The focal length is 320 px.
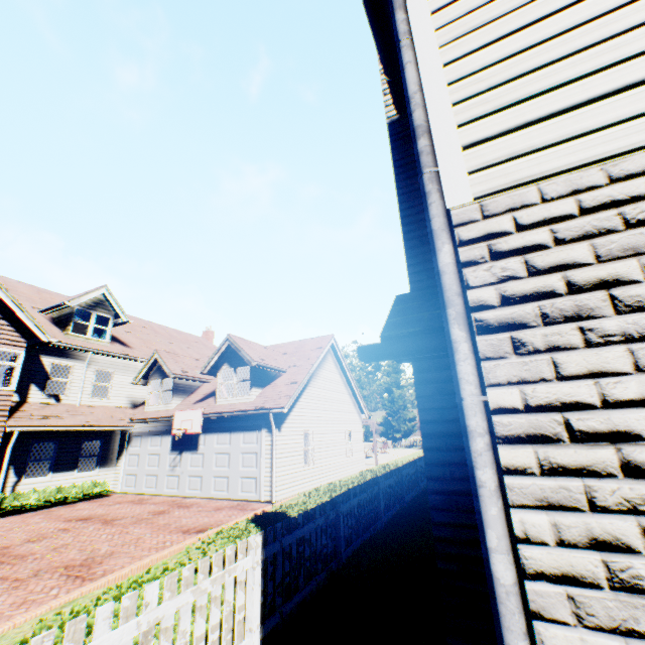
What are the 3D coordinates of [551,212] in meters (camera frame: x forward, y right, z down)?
(1.49, 1.06, -0.51)

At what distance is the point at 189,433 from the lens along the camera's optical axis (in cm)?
1521

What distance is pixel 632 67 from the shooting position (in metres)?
1.51

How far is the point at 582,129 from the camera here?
1532 mm

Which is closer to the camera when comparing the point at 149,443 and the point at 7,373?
the point at 7,373

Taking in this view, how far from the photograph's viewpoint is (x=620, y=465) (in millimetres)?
1159

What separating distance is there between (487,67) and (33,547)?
43.7ft

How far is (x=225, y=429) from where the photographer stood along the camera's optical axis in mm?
14367

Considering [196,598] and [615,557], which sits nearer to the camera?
[615,557]

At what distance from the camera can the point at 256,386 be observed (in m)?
14.8

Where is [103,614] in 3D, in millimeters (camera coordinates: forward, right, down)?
(2518, -1711, 2278)

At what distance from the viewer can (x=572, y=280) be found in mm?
1380

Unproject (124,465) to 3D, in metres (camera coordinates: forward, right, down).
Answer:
(16.59, -10.19, 7.34)

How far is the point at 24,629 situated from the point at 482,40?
9.04m

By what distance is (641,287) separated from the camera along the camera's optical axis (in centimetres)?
127

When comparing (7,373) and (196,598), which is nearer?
(196,598)

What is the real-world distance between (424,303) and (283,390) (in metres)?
11.7

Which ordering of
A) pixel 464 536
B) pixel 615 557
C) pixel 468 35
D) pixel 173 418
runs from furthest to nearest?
pixel 173 418, pixel 464 536, pixel 468 35, pixel 615 557

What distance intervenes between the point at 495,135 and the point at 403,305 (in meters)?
2.05

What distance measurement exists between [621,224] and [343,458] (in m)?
18.8

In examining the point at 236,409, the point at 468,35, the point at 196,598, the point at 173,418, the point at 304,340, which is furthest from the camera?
the point at 304,340

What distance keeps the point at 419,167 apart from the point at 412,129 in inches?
12.2

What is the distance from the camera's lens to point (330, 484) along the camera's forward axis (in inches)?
616
